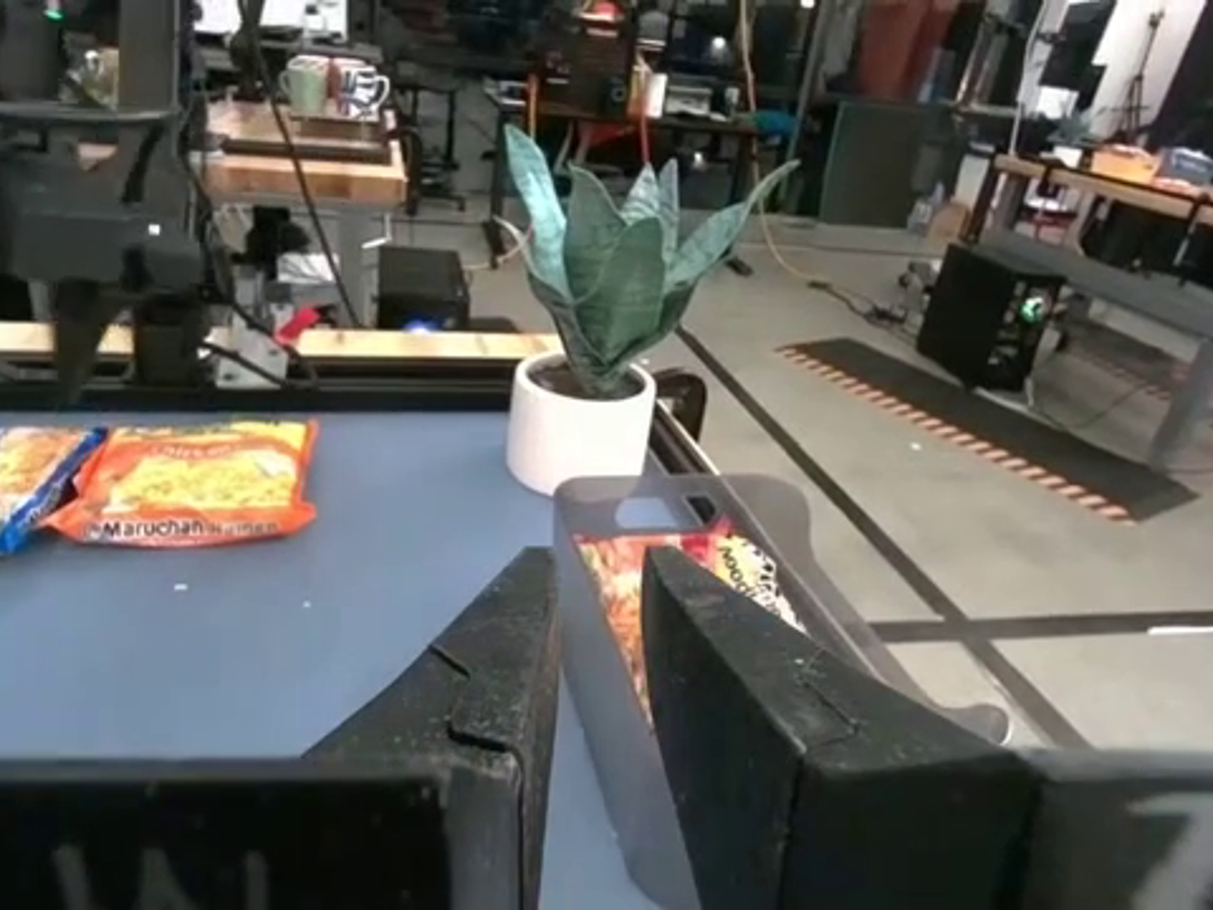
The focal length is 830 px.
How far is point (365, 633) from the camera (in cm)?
41.3
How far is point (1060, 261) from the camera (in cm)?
299.7
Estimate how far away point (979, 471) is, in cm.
242.7
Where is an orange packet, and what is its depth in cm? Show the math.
Pixel: (203, 481)
Endpoints: (77, 492), (307, 477)
Size in the image = sqrt((307 - 77)^2 + (492 - 477)^2) = 230 px
True size: about 12.5 cm
Distance = focal length * true size / size in the image = 830 * 12.5 / 230 = 45.1 cm
